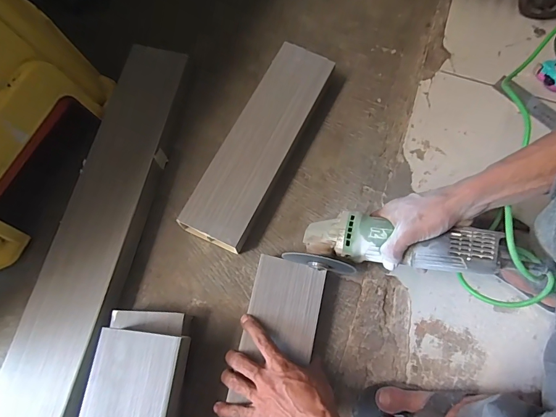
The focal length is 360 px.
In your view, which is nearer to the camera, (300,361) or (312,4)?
(300,361)

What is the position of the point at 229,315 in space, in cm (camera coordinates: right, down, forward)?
(-7.5, 16.6, 55.4)

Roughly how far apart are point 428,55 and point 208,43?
1.411ft

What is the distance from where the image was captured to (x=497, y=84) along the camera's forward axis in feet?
2.204

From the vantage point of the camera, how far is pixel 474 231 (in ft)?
1.384

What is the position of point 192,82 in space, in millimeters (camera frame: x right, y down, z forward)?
(-157, -230, 691)

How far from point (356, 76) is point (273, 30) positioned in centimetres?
18.9

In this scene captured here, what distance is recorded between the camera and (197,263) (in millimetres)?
585

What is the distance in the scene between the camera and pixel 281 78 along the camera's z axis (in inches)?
25.61

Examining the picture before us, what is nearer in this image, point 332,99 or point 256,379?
point 256,379

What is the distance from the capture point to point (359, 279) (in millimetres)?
572

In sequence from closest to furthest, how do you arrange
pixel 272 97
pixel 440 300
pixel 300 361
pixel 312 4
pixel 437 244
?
pixel 437 244
pixel 300 361
pixel 440 300
pixel 272 97
pixel 312 4

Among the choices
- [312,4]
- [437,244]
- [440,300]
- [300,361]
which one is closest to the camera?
[437,244]

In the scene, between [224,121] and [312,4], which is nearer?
[224,121]

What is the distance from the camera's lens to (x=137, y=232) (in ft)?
1.978

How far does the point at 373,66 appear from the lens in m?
0.703

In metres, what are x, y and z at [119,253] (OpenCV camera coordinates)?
(-0.251, 0.073, 0.585)

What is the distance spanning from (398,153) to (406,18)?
30.7cm

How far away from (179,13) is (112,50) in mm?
150

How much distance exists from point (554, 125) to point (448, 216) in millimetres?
397

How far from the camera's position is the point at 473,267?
0.417m

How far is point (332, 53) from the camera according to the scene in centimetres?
70.6

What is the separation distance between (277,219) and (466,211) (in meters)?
0.291
